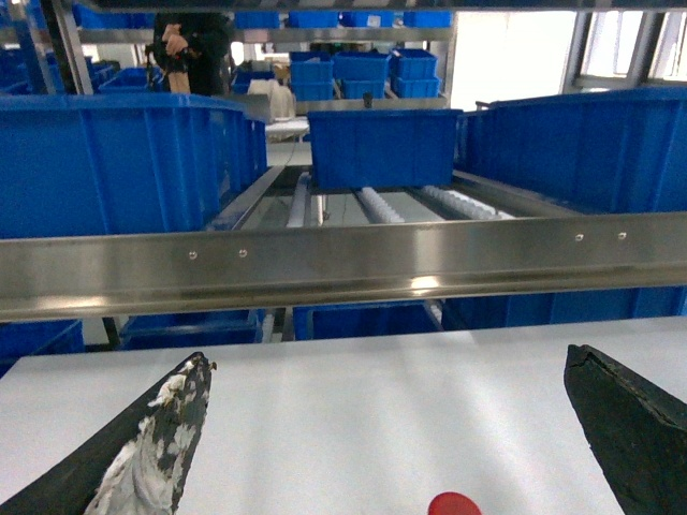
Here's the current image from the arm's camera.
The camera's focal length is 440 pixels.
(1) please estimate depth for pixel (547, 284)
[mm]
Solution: 553 millimetres
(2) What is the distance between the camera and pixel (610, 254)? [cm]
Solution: 55 centimetres
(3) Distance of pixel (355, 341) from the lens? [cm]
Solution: 59 centimetres
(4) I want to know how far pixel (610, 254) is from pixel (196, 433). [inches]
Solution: 23 inches
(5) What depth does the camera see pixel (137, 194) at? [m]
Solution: 0.47 metres
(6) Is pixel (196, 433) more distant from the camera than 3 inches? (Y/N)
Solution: Y
